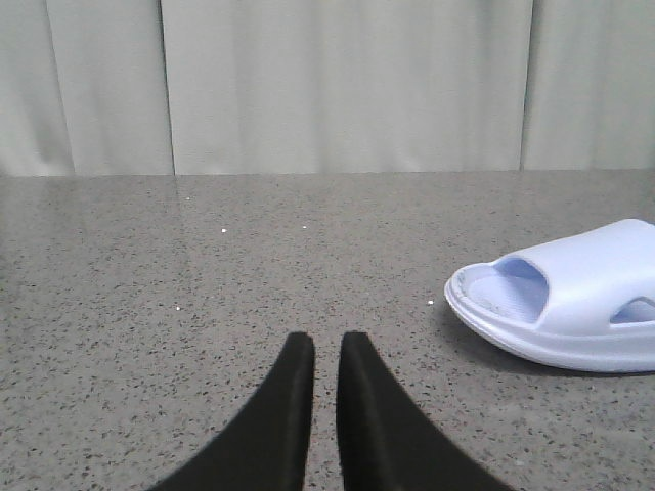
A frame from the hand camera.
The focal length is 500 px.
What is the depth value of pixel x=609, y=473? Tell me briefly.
Pixel x=609, y=473 lies at roughly 20.5 cm from the camera.

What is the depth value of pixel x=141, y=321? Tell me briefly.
Pixel x=141, y=321 lies at roughly 31.3 cm from the camera.

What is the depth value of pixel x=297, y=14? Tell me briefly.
Pixel x=297, y=14 lies at roughly 55.4 cm from the camera.

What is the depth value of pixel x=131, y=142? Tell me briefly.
Pixel x=131, y=142 lies at roughly 58.7 cm from the camera.

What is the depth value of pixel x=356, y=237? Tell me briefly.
Pixel x=356, y=237 lies at roughly 43.5 cm from the camera.

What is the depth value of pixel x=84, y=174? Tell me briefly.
Pixel x=84, y=174 lies at roughly 59.5 cm from the camera.

